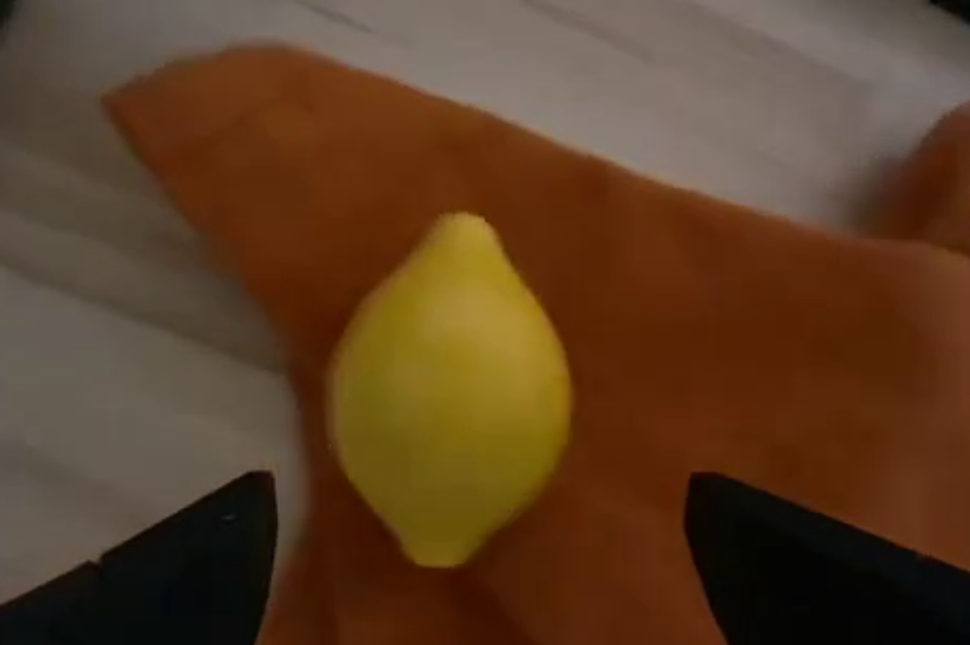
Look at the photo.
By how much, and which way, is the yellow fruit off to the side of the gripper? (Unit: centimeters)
0.5 cm to the left
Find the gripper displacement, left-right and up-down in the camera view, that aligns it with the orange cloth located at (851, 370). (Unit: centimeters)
6.9 cm to the right and 1.6 cm up
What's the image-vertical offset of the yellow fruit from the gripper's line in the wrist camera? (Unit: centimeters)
1.6 cm up
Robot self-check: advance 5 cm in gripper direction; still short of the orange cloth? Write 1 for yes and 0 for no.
0
